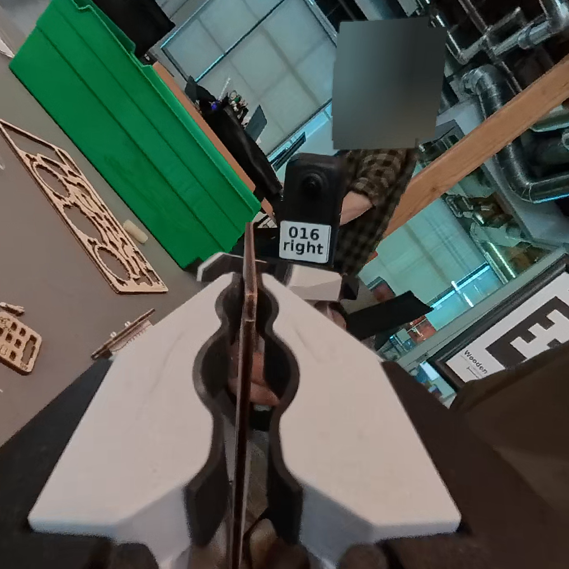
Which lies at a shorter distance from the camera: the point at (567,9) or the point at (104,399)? the point at (104,399)
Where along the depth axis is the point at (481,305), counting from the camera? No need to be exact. 4.03 meters
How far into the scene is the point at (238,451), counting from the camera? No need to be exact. 0.13 meters
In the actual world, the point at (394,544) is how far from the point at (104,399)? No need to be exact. 0.05 meters
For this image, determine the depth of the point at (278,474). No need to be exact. 0.07 meters
